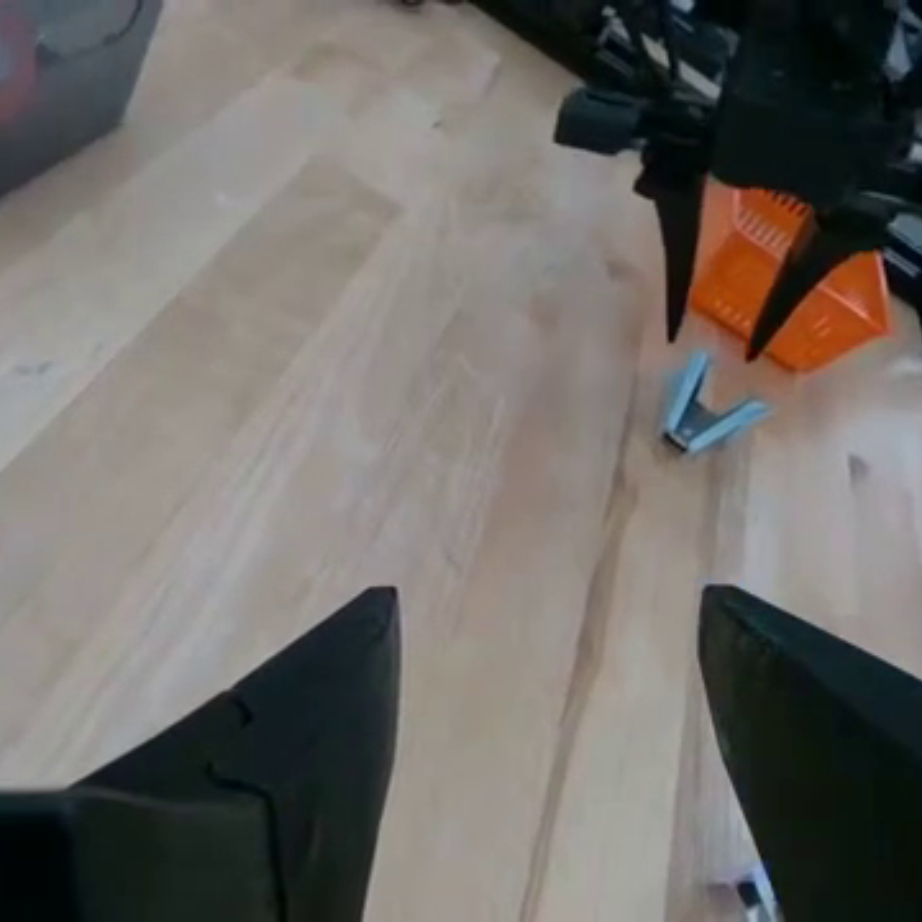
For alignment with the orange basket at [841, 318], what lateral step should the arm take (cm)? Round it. right by 19
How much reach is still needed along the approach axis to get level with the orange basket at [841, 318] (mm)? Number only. 360
